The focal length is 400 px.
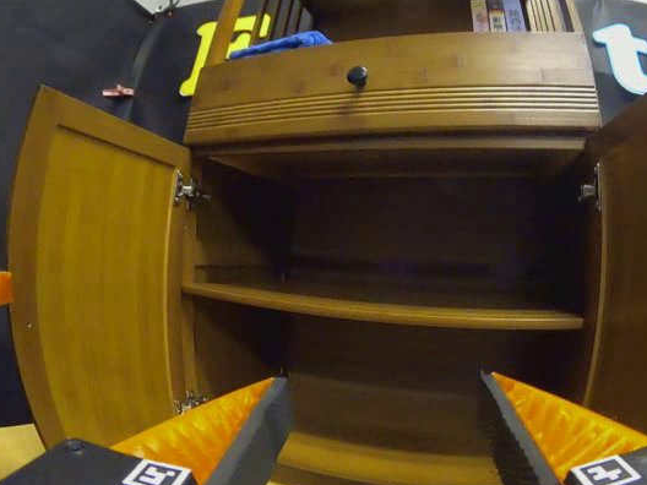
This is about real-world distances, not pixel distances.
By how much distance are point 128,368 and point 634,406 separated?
54.8 centimetres

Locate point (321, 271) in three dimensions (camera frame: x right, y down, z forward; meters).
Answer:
(-0.005, 0.069, 0.831)

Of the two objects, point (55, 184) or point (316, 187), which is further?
point (316, 187)

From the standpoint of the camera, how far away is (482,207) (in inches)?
28.16

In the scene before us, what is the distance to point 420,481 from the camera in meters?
0.427

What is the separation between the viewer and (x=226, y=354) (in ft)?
2.115

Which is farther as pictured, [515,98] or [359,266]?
[359,266]

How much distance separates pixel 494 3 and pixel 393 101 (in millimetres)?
472

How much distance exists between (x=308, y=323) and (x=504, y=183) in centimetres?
51.7

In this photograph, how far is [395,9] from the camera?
2.834 feet

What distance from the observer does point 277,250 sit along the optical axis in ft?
2.659

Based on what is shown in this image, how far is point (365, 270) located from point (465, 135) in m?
0.446

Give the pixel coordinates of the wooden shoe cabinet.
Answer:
[390,103]

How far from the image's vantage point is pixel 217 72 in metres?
0.542

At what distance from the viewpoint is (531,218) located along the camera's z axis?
679 mm

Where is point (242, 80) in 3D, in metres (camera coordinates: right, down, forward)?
(-0.126, -0.263, 0.521)

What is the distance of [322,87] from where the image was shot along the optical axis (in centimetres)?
46.9

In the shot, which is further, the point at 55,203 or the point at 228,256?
the point at 228,256
